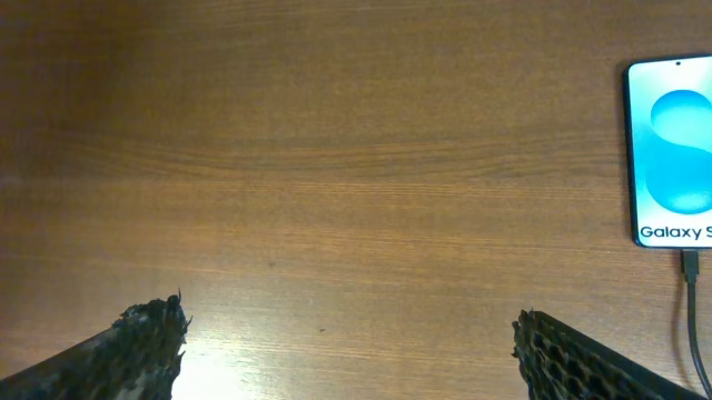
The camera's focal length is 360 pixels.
Query: tool tip to the phone at x=669, y=83, distance please
1. 52.2 centimetres 2. 36.0 centimetres
Result: 2
